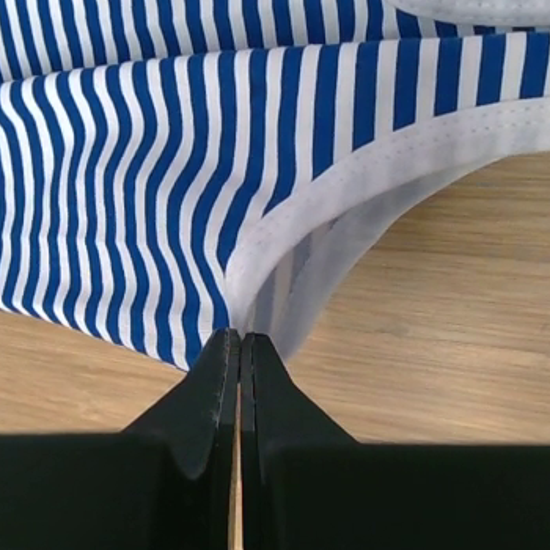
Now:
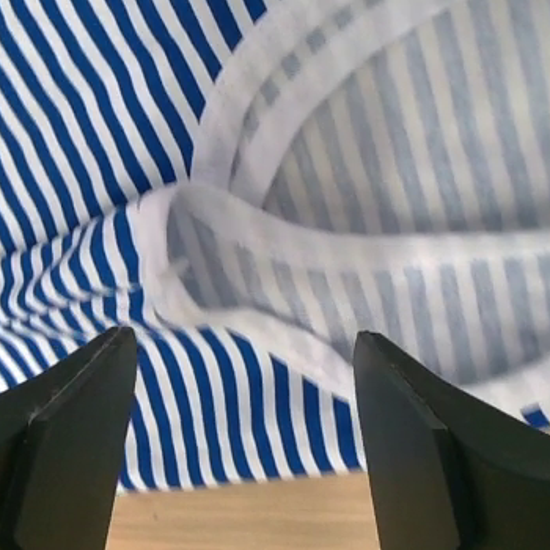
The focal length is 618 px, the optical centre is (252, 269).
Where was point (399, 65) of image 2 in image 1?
out of view
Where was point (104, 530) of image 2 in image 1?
on the gripper
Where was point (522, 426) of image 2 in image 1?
on the gripper
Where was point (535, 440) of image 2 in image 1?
on the gripper
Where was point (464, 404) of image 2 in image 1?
on the gripper
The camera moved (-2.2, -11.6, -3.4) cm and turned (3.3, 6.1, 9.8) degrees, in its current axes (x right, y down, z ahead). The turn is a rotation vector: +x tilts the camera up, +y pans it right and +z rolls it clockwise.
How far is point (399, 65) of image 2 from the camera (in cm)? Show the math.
Same point in image 1: out of view, so can't triangulate
Depth ≈ 17.3 cm
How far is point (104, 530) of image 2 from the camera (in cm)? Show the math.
Same point in image 1: it moves with the camera, so can't triangulate
Depth ≈ 11.9 cm
